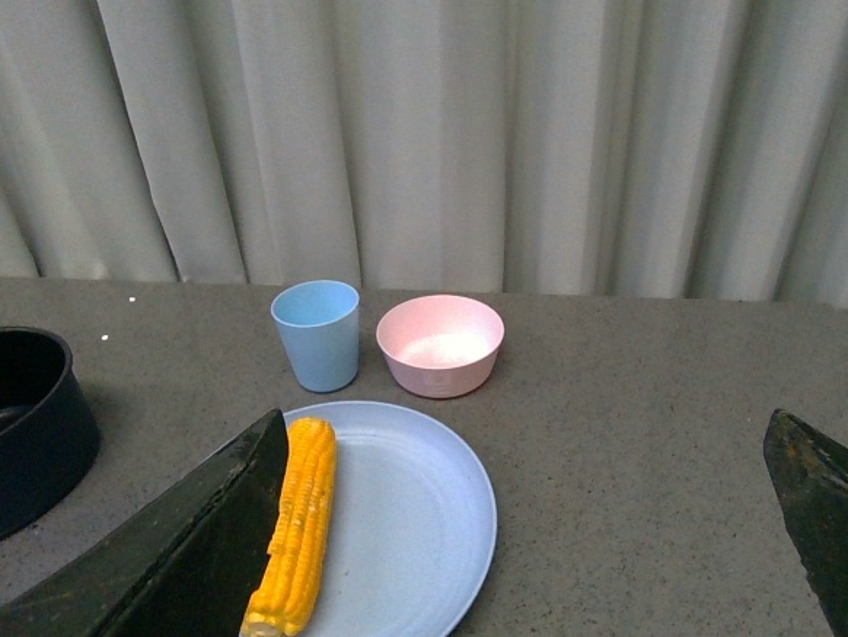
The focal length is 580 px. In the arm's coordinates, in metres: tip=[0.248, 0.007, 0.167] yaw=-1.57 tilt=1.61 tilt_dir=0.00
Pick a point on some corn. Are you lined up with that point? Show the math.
Corn: at (283, 601)
Where the gripper would land if it went straight down: below the image
Offset right in the image: about -0.115 m
Offset up in the image: about 0.124 m
Image right, in the arm's axes = (cos(yaw), sin(yaw)) = (cos(-1.57), sin(-1.57)) = (0.001, -1.000)
Image up, in the arm's axes = (-sin(yaw), cos(yaw)) = (1.000, 0.001)
Move = offset right * image right + offset up * image up = -0.115 * (0.001, -1.000) + 0.124 * (1.000, 0.001) = (0.124, 0.115) m
New position = tip + move = (0.248, 0.007) + (0.124, 0.115) = (0.372, 0.122) m
Distance to move = sqrt(0.124^2 + 0.115^2) = 0.169 m
Lined up (within 0.02 m)? 0.169 >= 0.02, so no
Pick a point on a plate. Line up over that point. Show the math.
Plate: at (413, 521)
Where the gripper would land if it went straight down: below the image
Offset right in the image: about -0.053 m
Offset up in the image: about 0.210 m
Image right, in the arm's axes = (cos(yaw), sin(yaw)) = (cos(-1.57), sin(-1.57)) = (0.001, -1.000)
Image up, in the arm's axes = (-sin(yaw), cos(yaw)) = (1.000, 0.001)
Move = offset right * image right + offset up * image up = -0.053 * (0.001, -1.000) + 0.210 * (1.000, 0.001) = (0.210, 0.053) m
New position = tip + move = (0.248, 0.007) + (0.210, 0.053) = (0.458, 0.060) m
Distance to move = sqrt(0.210^2 + 0.053^2) = 0.217 m
Lined up before moving (within 0.02 m)? 0.217 >= 0.02, so no
